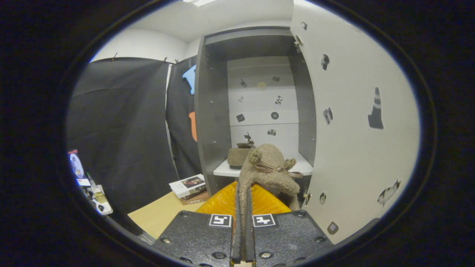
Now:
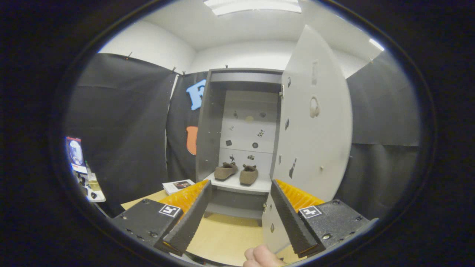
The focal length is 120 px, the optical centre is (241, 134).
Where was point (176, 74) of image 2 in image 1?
[169, 64]
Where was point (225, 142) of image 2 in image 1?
[236, 117]
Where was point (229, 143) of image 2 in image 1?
[241, 118]
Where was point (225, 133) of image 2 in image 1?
[233, 107]
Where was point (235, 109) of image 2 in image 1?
[242, 77]
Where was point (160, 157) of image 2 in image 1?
[165, 153]
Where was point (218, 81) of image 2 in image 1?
[213, 42]
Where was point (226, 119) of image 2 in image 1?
[232, 90]
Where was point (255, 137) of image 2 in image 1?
[272, 105]
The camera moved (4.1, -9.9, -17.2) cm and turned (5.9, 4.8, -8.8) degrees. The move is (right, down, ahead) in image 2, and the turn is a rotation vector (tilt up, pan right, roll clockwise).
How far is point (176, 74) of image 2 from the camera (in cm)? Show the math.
Match in image 1: (169, 64)
Lens distortion: too large to triangulate
Estimated depth ≈ 112.8 cm
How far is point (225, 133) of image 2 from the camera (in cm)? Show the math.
Match in image 1: (233, 107)
Lens distortion: too large to triangulate
Estimated depth ≈ 79.8 cm
